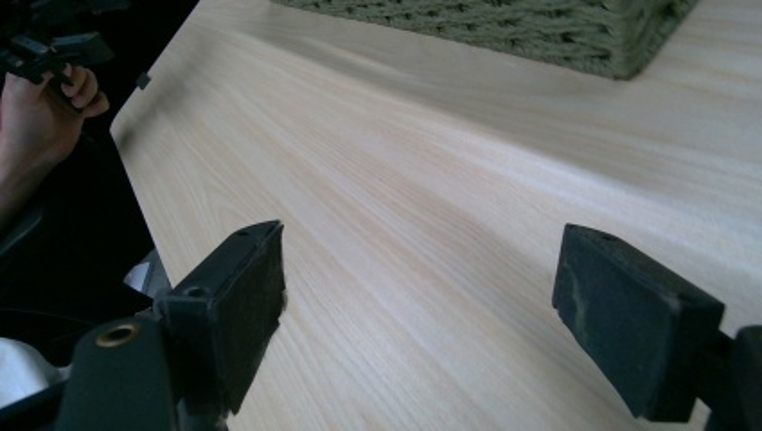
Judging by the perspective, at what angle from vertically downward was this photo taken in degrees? 42°
